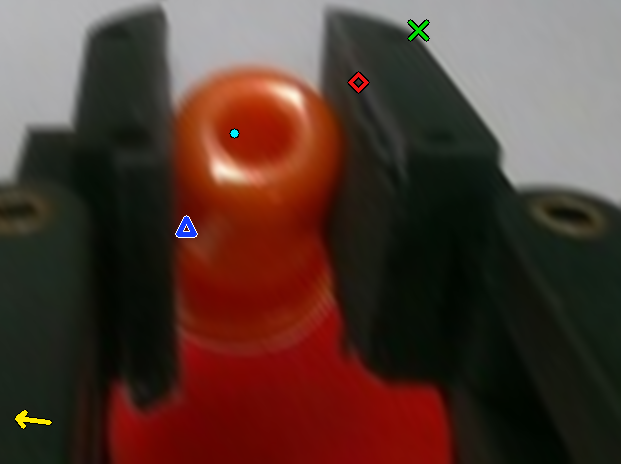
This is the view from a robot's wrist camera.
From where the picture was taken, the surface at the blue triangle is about 96 mm away.
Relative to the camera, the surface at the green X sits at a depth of 213 mm.
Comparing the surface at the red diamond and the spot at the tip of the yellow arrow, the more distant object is the surface at the red diamond.
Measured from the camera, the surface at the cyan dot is 96 mm away.
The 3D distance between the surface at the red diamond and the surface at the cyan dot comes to 15 mm.
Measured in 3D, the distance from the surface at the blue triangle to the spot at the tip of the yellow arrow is 45 mm.
